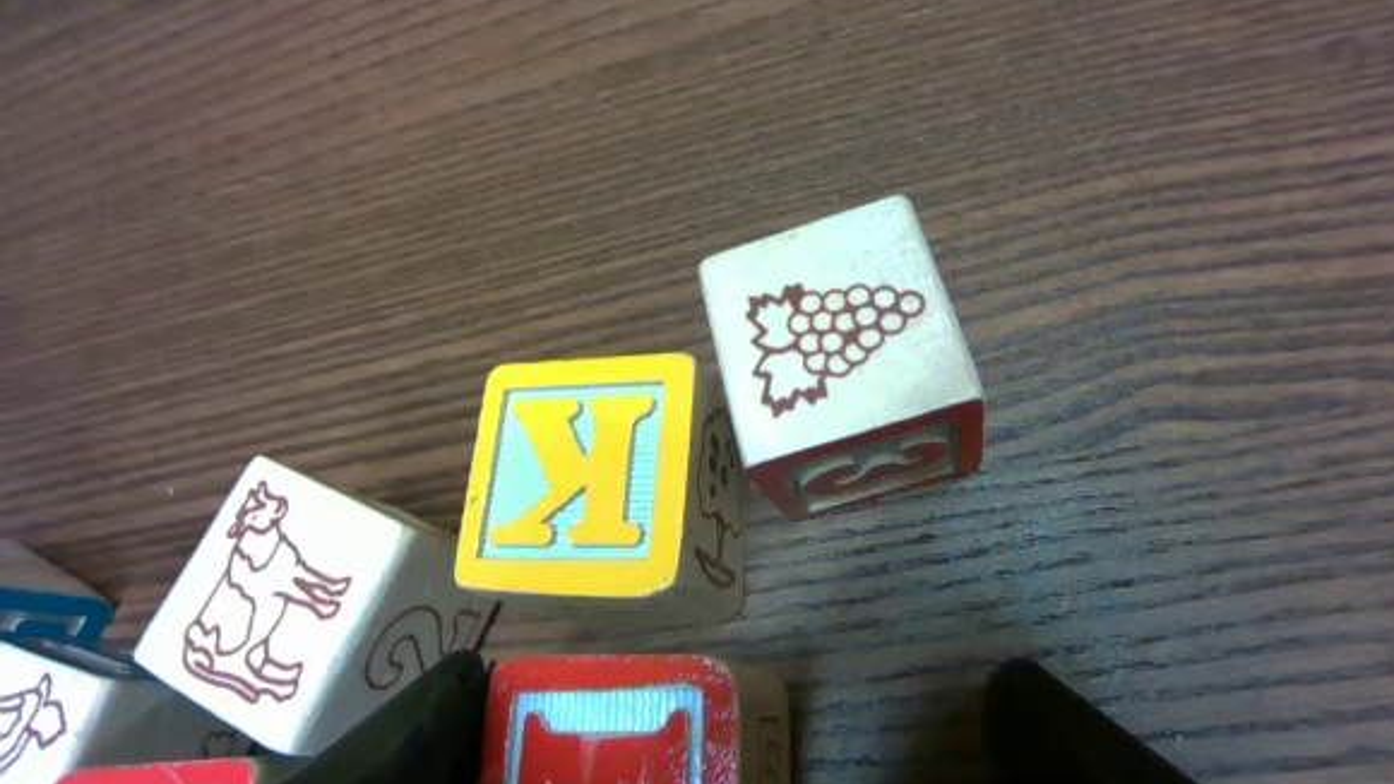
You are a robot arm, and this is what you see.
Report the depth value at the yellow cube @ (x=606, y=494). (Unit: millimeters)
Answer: 95 mm
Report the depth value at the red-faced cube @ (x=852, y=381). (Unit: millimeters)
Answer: 94 mm
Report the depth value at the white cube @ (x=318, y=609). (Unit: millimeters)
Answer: 98 mm
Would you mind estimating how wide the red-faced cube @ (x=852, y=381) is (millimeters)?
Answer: 29 mm
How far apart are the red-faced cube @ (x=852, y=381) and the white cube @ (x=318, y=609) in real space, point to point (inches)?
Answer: 3 in
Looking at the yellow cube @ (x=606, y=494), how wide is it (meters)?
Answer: 0.04 m
